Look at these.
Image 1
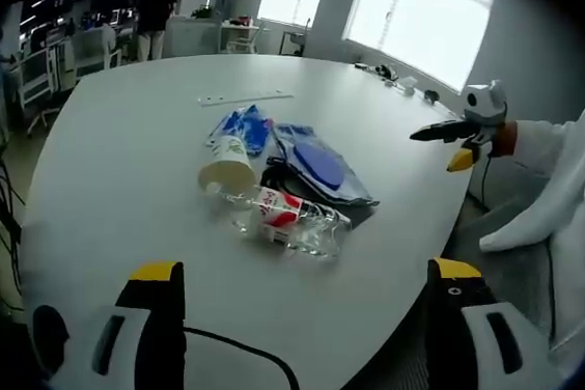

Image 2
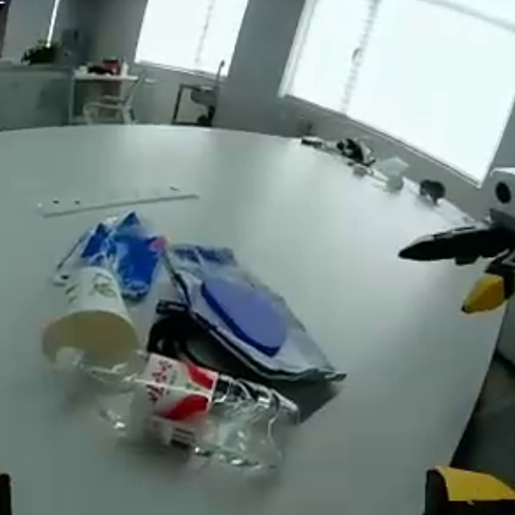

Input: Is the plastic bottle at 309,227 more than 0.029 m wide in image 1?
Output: Yes
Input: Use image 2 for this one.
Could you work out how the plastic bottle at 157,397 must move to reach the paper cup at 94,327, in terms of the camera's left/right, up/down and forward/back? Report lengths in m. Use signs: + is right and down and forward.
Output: (-0.052, -0.044, 0.031)
